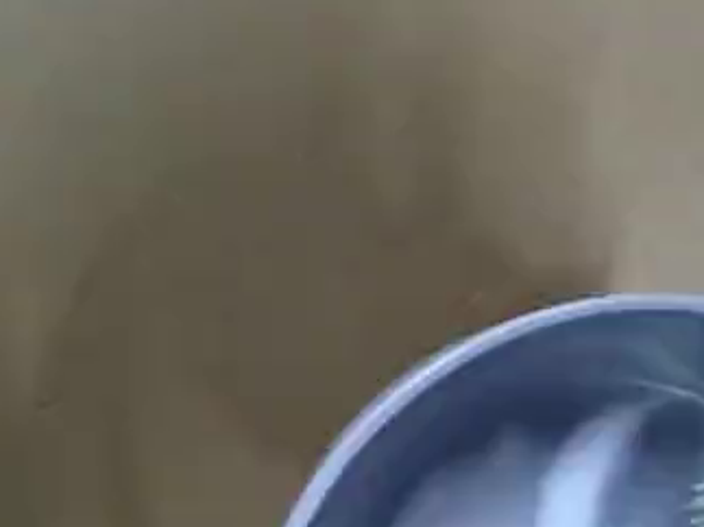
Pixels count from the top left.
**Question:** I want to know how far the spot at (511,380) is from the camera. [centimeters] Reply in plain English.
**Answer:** The distance between the lens and the spot at (511,380) is 15.8 centimeters.

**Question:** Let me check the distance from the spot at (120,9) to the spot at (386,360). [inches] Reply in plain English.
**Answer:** The vector from the spot at (120,9) to the spot at (386,360) has a length of 3.7 inches.

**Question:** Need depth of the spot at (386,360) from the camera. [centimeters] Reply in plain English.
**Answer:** In camera coordinates, the spot at (386,360) has a depth of 19.5 centimeters.

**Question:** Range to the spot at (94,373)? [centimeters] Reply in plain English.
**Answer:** From where the picture was taken, the spot at (94,373) is about 18.3 centimeters away.

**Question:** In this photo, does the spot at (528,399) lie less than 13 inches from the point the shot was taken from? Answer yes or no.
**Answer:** yes

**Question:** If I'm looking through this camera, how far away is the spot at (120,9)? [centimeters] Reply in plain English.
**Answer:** The spot at (120,9) is at a depth of 18.2 centimeters.

